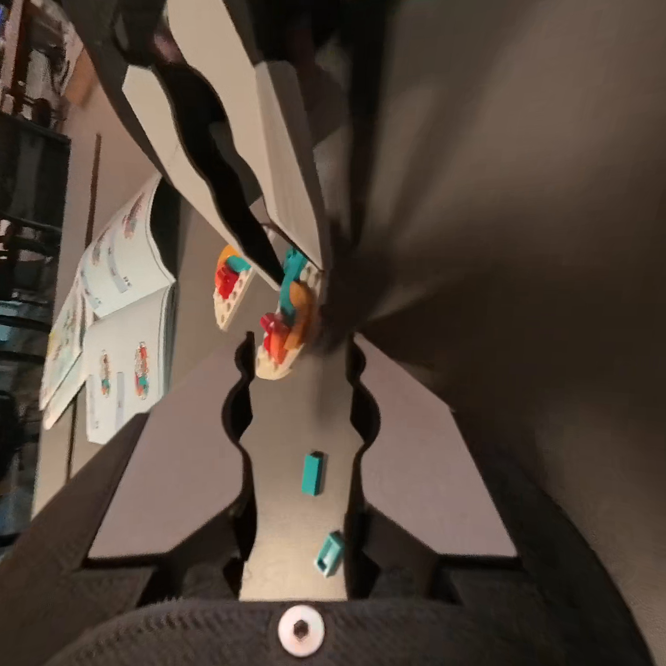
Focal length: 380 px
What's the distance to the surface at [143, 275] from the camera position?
30 centimeters
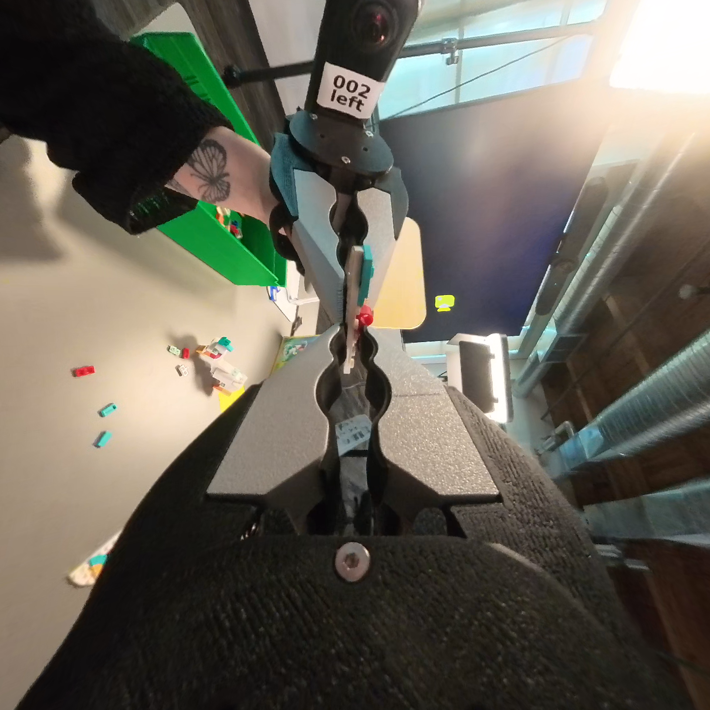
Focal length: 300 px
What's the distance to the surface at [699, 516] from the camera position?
205 centimeters
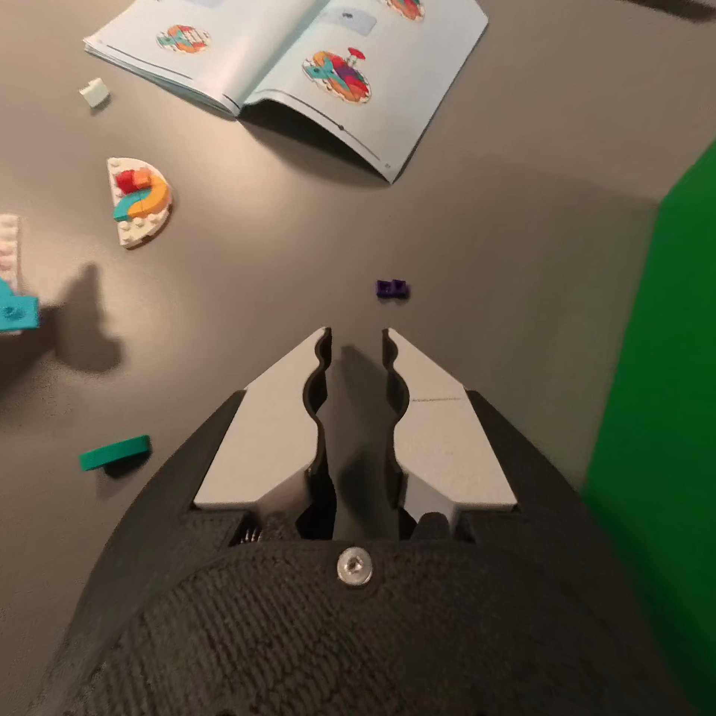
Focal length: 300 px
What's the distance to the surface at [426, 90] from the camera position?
20 centimeters
